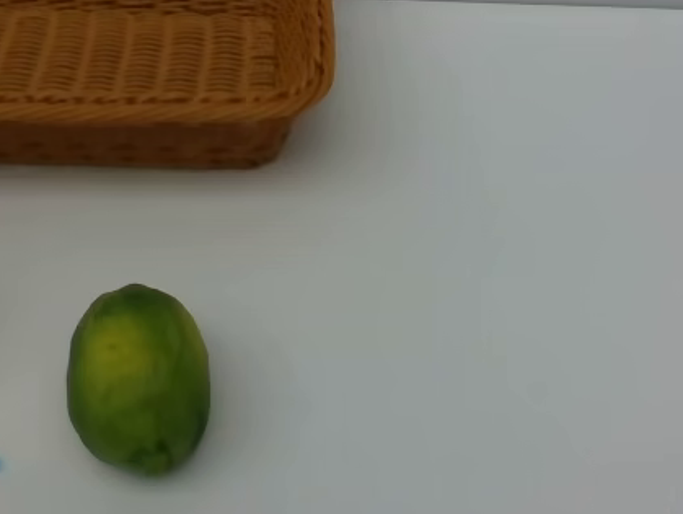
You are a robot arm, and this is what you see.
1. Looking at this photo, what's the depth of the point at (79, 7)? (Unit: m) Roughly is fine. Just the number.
0.64
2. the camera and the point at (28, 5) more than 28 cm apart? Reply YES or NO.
YES
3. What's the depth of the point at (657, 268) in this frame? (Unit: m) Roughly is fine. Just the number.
0.52
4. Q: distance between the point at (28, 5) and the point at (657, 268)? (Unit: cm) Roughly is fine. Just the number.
42
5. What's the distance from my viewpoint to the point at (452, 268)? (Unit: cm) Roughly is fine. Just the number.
51
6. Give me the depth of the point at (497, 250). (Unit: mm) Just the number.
519
